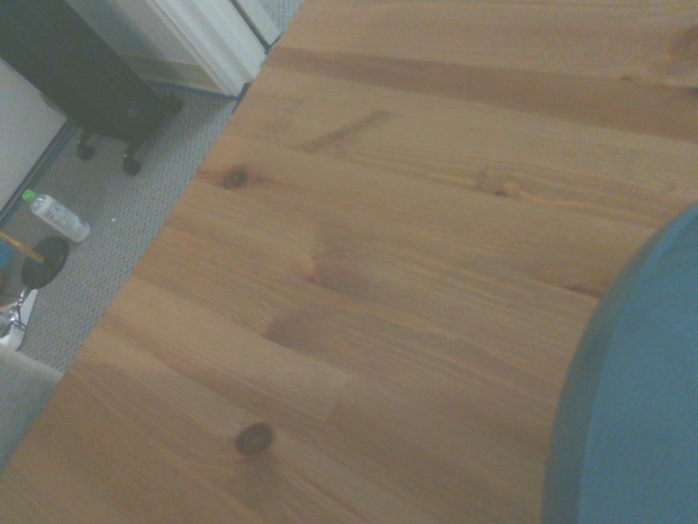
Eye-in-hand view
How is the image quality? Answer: Slightly hazy, grainy and soft
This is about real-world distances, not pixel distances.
Now find how far point (441, 115) is from point (692, 159). Answer: I get 7 inches.
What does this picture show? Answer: A wooden tabletop with dark knots fills most of the view, with a blue curved object at the right edge and a carpeted floor at the left holding a clear bottle and a dark item on casters.
I want to know how far the small bottle at (54, 215) is from point (230, 437). Answer: That's roughly 62 inches.
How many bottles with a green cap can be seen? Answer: Just one
Say the depth of the small bottle at (54, 215). Answer: Roughly 72 inches from the viewpoint.
